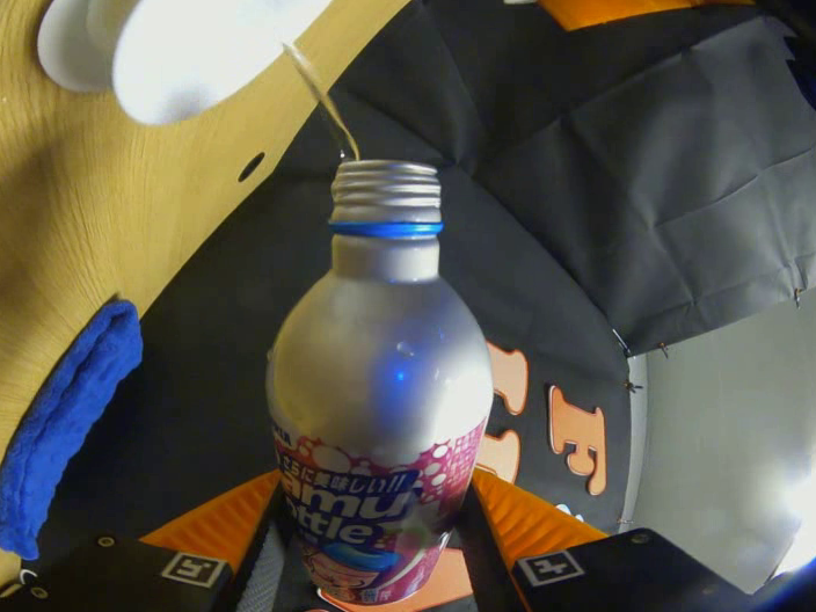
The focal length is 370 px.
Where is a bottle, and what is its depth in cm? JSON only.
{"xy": [379, 358], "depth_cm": 7.8}
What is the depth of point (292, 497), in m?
0.099
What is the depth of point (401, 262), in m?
0.085
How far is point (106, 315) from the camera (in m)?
0.220
